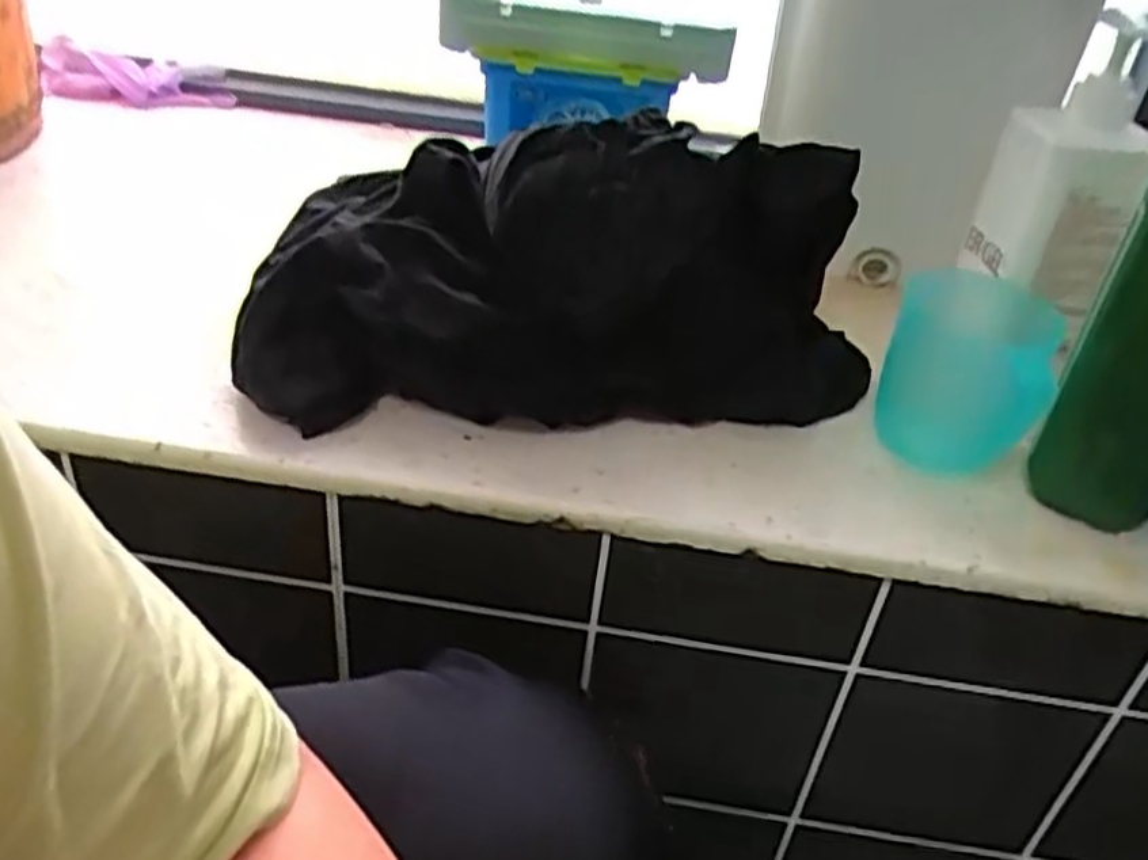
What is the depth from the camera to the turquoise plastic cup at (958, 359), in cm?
58.3
